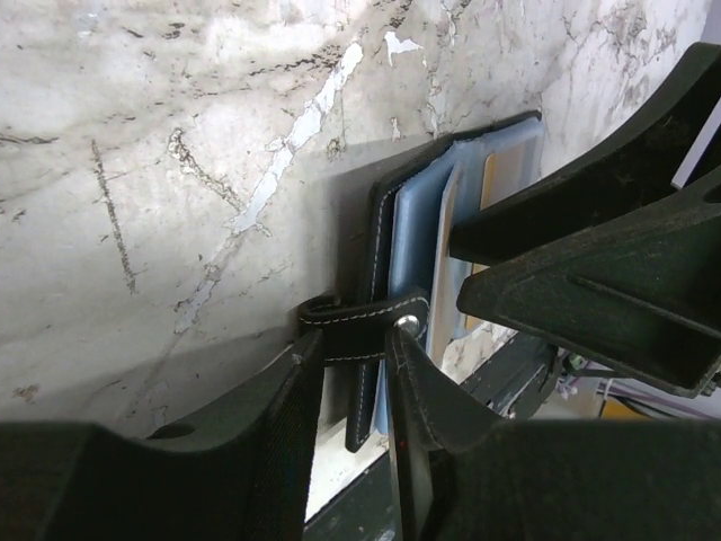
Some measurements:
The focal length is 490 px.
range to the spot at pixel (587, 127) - 0.328 m
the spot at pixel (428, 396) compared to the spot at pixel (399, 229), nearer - the spot at pixel (428, 396)
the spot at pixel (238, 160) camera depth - 0.118 m
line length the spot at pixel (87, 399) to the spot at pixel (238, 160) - 0.063 m
